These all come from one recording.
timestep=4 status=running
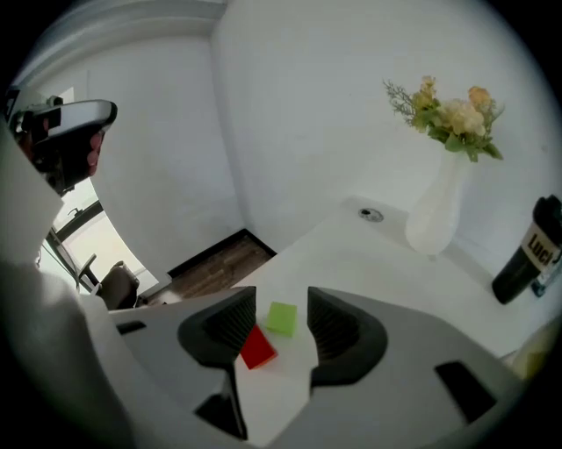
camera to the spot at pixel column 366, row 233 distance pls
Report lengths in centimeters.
About 26 centimetres.
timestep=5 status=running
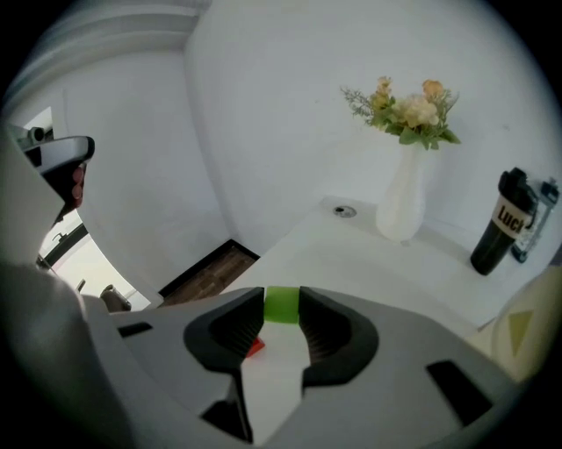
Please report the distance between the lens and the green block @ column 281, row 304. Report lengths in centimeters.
About 11 centimetres.
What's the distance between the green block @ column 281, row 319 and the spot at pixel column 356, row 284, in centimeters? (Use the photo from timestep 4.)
About 12 centimetres.
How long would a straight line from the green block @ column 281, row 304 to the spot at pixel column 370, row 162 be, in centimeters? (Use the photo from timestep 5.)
About 41 centimetres.
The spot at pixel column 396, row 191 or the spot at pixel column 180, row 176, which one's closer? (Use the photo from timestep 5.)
The spot at pixel column 396, row 191.
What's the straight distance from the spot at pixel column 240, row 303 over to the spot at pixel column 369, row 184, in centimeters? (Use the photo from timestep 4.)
About 44 centimetres.
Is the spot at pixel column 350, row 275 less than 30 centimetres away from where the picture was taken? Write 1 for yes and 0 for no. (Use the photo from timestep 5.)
1
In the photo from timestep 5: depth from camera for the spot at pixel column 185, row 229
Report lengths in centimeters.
About 101 centimetres.
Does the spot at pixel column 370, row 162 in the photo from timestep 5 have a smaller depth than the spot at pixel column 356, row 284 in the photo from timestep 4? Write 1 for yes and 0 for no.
0
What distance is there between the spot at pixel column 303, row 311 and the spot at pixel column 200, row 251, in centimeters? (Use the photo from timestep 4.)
About 133 centimetres.
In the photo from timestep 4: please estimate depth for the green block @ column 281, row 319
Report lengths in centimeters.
About 12 centimetres.
